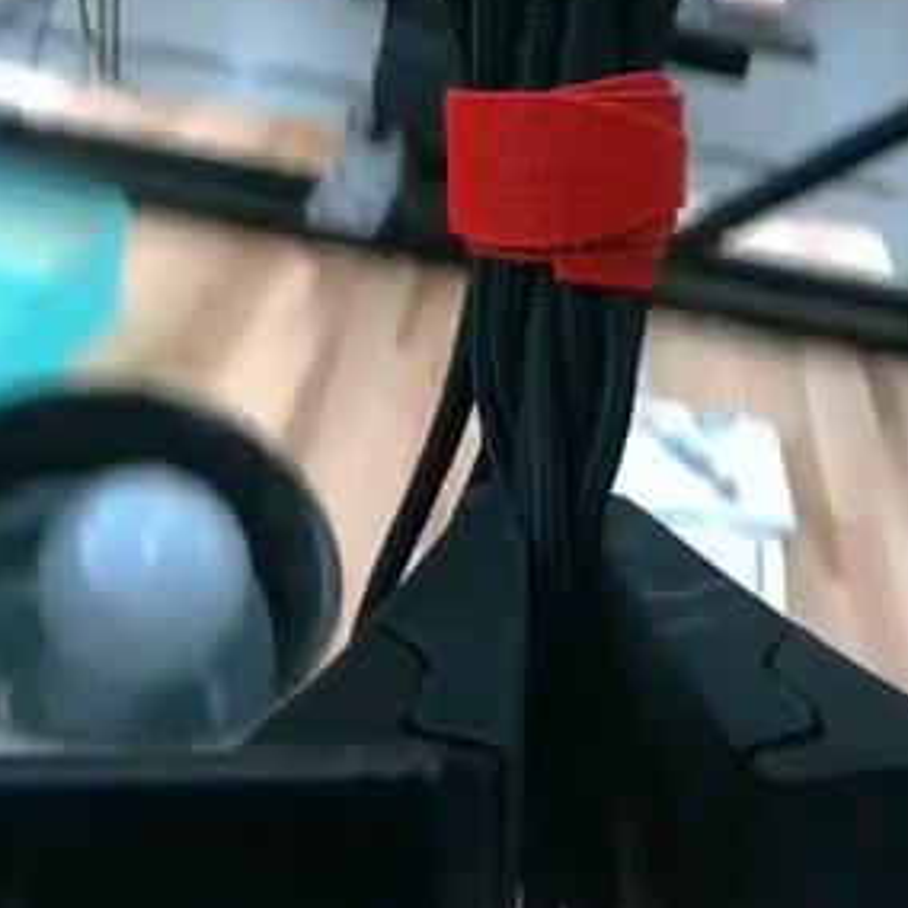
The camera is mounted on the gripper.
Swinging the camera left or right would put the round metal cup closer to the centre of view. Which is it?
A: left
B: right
A

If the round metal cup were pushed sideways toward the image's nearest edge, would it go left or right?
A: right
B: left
B

